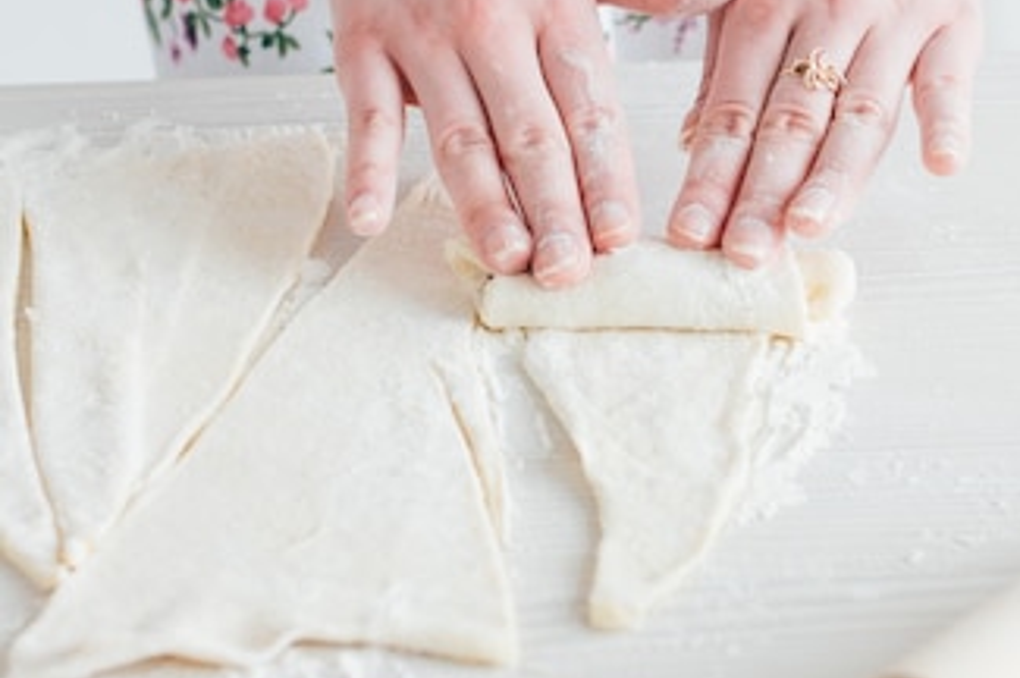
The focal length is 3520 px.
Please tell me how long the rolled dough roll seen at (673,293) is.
Roughly 0.13 metres
